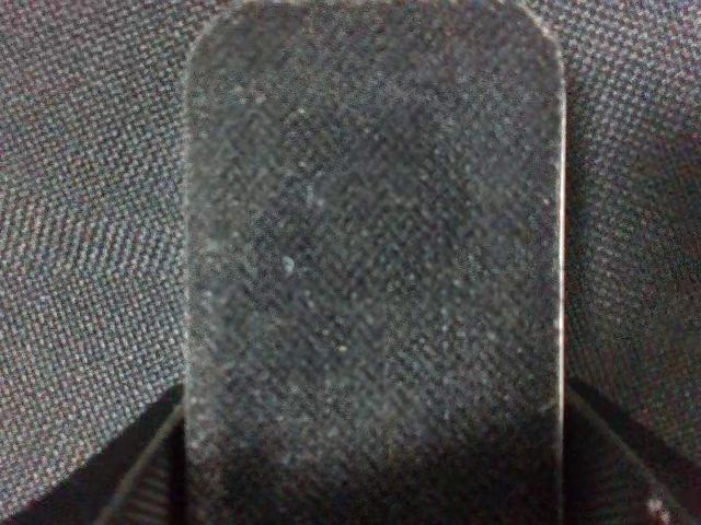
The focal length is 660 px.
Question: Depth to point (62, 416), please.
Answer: 13.1 cm.

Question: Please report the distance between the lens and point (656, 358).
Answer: 12.0 cm.

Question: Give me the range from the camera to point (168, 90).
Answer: 12.6 cm.

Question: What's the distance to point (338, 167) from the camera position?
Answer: 9.5 cm.

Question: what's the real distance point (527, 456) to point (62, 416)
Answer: 8.9 cm.

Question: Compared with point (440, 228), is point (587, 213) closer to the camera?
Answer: No.

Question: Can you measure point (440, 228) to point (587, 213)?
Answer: 3.9 cm.

